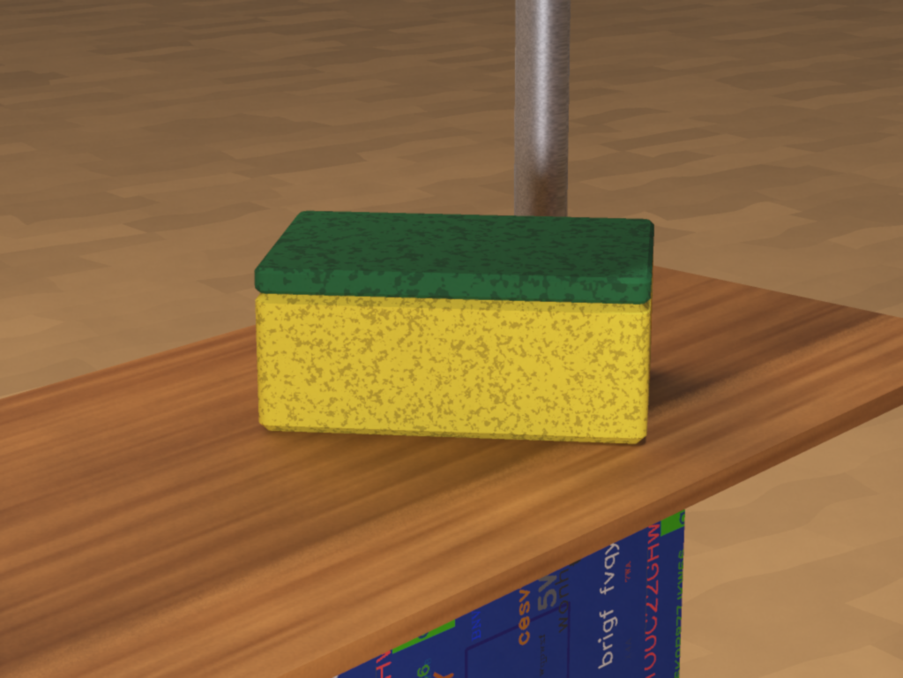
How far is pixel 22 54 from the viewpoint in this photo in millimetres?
2566

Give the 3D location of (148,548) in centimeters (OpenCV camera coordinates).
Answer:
(-6.0, 4.2, 40.1)

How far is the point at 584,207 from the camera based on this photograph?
5.747 ft

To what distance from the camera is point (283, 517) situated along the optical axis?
1.366 ft

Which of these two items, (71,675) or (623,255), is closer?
(71,675)

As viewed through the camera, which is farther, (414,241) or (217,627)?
(414,241)

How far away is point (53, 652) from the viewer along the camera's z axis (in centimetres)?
35.6

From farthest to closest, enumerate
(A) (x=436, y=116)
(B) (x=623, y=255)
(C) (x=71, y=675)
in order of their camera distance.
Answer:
(A) (x=436, y=116), (B) (x=623, y=255), (C) (x=71, y=675)

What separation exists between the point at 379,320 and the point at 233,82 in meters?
1.945

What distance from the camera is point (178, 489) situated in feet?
1.417

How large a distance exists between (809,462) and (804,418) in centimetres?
68.8

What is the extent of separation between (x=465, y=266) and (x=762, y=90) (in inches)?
74.86

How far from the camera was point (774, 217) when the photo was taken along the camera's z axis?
5.631 feet

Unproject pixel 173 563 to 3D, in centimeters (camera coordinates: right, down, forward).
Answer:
(-5.4, 4.4, 39.4)

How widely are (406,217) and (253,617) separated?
0.156m

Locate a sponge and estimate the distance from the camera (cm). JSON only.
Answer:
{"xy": [457, 326], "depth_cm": 45.3}

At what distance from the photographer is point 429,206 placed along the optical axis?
1.759m

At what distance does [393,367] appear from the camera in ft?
1.501
